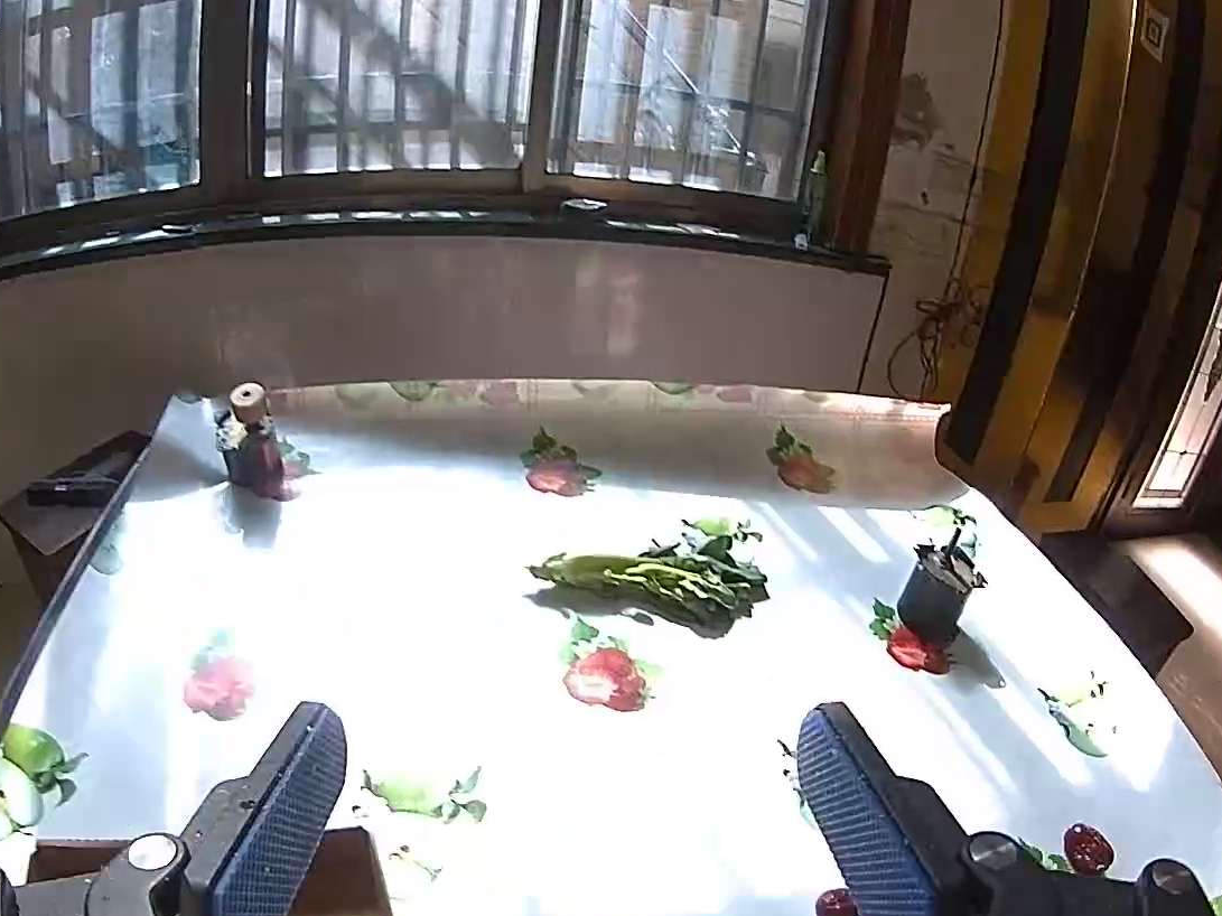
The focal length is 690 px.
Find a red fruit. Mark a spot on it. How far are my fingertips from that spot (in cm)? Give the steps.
Where the fingertips would meet: pixel (570, 701), depth ≈ 13.1 cm
Red fruit: pixel (604, 679), depth ≈ 46.3 cm
Forward = object depth − fingertip depth = 46.3 − 13.1 = 33.2 cm
Right of the fingertips ≈ 2.2 cm
Down from the fingertips ≈ 7.3 cm
Straight-line distance = √(forward² + right² + down²) = √(33.2² + 2.2² + 7.3²) = 34.1 cm
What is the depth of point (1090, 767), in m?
0.402
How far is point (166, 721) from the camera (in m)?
0.385
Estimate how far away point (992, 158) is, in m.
1.156
